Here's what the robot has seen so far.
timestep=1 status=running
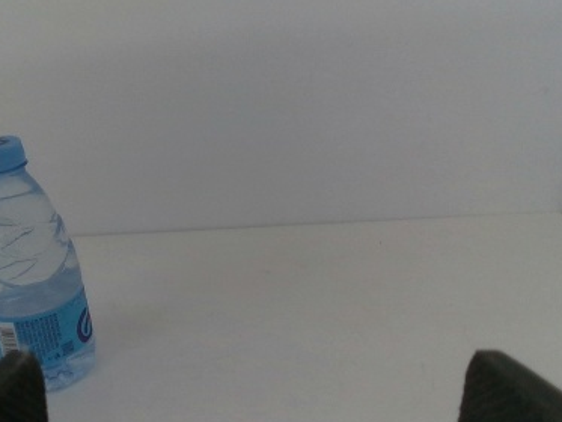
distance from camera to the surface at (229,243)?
61.8cm.
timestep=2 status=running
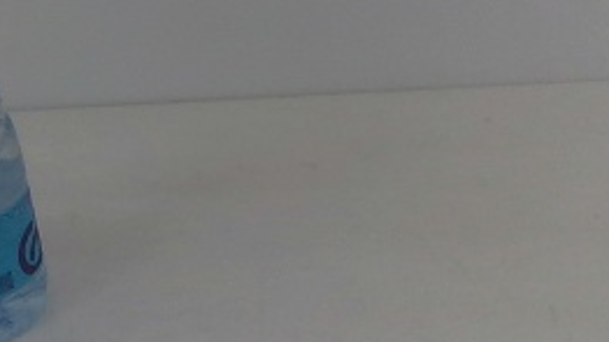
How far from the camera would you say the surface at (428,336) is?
43.4cm.
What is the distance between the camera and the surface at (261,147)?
58.9cm.
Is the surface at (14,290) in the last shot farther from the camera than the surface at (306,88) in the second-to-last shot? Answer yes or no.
No.
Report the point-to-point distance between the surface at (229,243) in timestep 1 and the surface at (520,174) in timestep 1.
26.4cm.
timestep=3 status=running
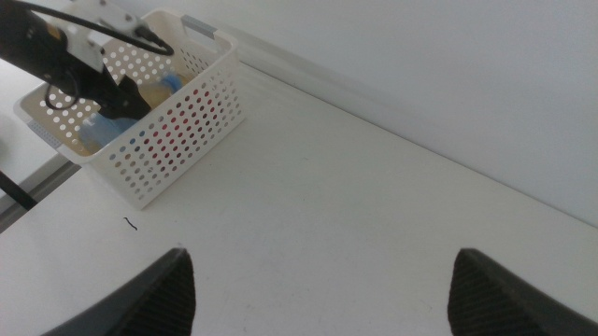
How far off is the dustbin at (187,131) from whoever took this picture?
59.0cm.
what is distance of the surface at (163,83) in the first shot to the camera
59.8cm.
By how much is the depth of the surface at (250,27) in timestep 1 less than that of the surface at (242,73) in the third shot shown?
18.3cm.
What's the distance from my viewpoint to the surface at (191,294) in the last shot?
11.6cm.
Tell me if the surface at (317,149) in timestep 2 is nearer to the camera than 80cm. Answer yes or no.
Yes.
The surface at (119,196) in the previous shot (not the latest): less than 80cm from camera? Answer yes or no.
Yes.
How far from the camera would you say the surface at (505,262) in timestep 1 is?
56.2cm.
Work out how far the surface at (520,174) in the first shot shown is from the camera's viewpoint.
62.7cm.
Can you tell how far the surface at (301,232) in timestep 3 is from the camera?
56.4cm.
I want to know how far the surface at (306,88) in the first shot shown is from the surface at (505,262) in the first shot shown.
21.7cm.
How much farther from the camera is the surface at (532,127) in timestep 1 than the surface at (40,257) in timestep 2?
15.5cm.
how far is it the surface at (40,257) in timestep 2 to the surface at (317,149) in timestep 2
18.3cm.
